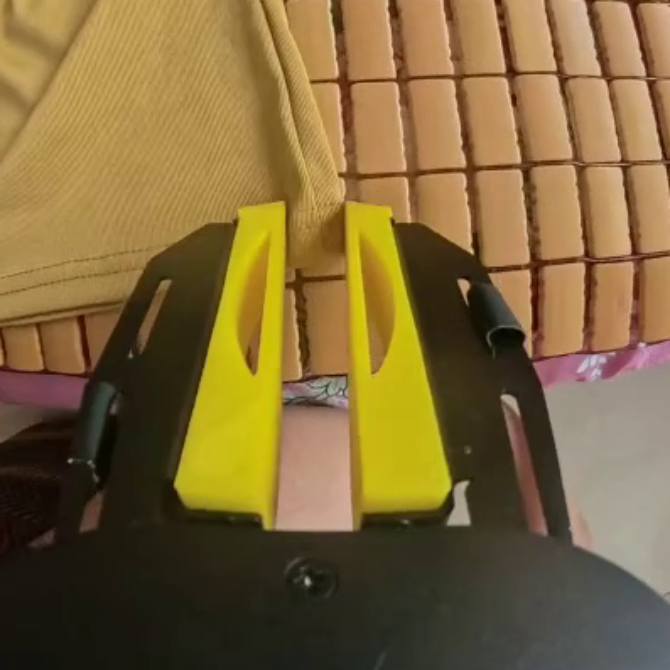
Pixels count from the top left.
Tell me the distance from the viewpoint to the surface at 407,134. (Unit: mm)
About 172 mm
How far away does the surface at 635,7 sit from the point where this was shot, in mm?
About 158 mm
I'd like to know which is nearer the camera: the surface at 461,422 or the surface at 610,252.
The surface at 461,422
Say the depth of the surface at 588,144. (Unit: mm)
About 169 mm
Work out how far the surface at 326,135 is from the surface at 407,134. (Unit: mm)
About 32 mm
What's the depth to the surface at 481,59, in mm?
About 164 mm
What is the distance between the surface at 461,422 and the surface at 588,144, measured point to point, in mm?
About 156 mm
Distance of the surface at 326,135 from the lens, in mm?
About 170 mm
